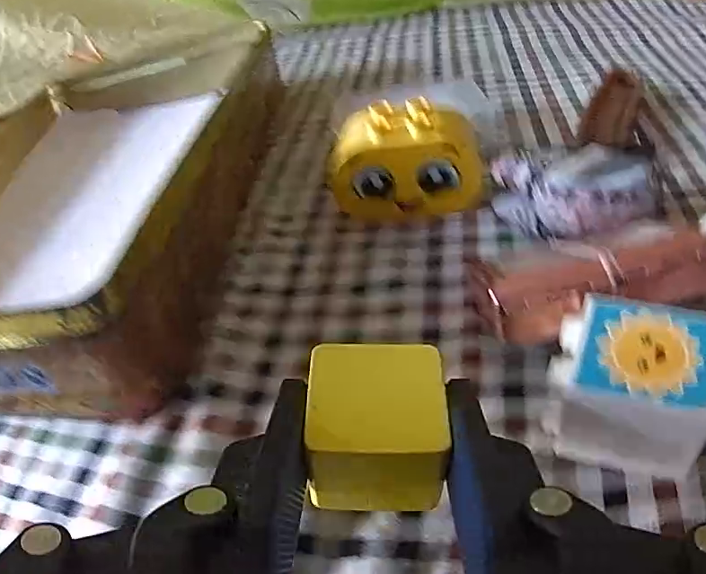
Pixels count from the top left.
i need the depth for the spot at [673, 321]
Roughly is fine.
=> 12 centimeters
Which is closer to the camera if you compare the spot at [301, 442] and the spot at [370, 562]?
=> The spot at [301, 442]
the depth at the spot at [181, 154]? Roughly is fine.
=> 20 centimeters
What's the camera's distance to the spot at [120, 171]? Roughly is fine.
=> 32 centimeters
which one closer to camera, the spot at [608, 437] or the spot at [621, 167]?
=> The spot at [608, 437]
how far apart the spot at [673, 321] and the spot at [120, 171]
Roughly is fine.
=> 31 centimeters
